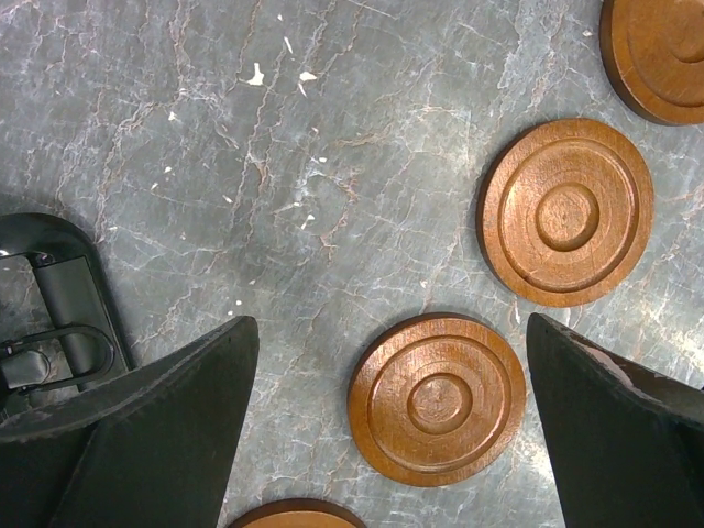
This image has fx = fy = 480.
Does aligning the hand with the ringed coaster near 564,208 involve moving right? Answer in JSON.
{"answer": true}

What's the depth of the ringed coaster near 564,208 in this frame in centimeters? Answer in JSON.
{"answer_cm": 27.8}

What distance along the pointing axis separates the jaws from the brown wooden coaster near 688,48 in centimeters? Answer in JSON.
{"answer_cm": 18.9}

How far is the brown wooden coaster near 688,48 laterally from where the fingertips are in centimeters? Answer in JSON. Use signs: + is right.
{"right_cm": 17.3}

